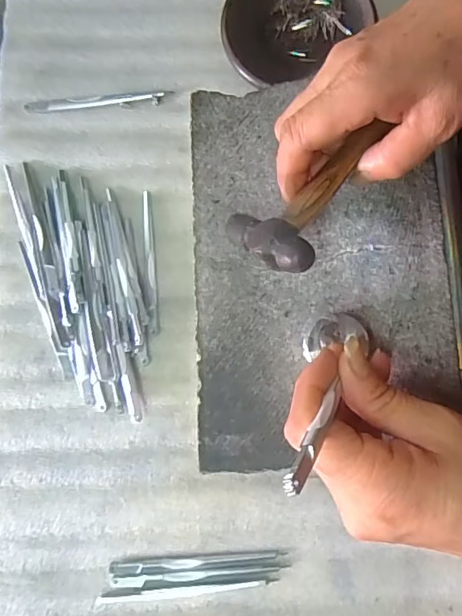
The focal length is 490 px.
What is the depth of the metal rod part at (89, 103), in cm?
36.1
